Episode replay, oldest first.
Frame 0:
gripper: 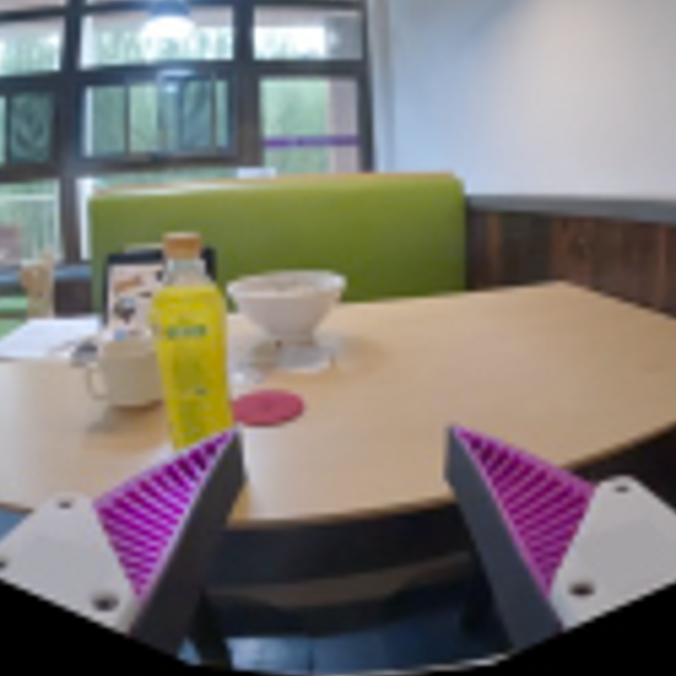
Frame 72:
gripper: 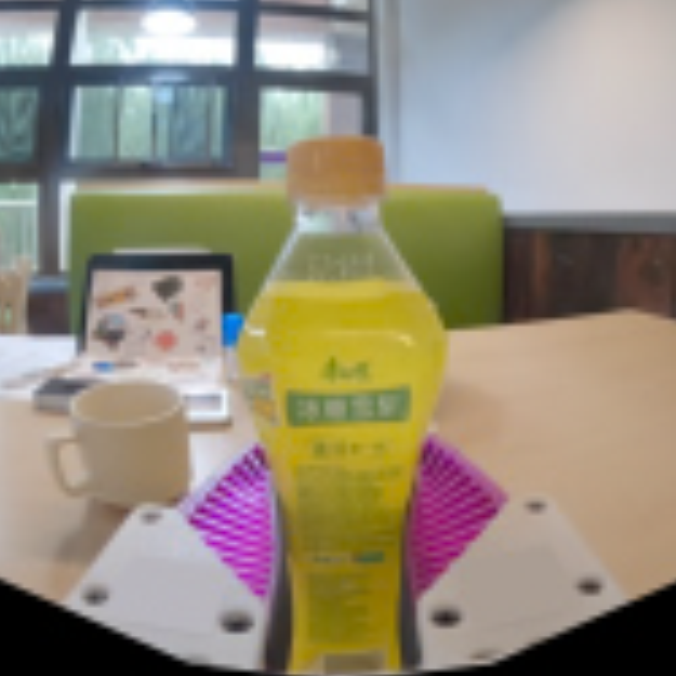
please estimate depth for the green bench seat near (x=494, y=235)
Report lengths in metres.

1.39 m

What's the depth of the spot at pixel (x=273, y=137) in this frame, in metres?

2.92 m

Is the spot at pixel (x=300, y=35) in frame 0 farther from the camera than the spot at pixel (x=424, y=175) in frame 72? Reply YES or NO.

YES

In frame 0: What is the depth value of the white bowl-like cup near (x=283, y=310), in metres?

0.73 m

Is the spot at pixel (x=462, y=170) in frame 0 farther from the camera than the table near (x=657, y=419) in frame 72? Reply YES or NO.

YES

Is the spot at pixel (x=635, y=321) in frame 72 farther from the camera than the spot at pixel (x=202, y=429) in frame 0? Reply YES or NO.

YES

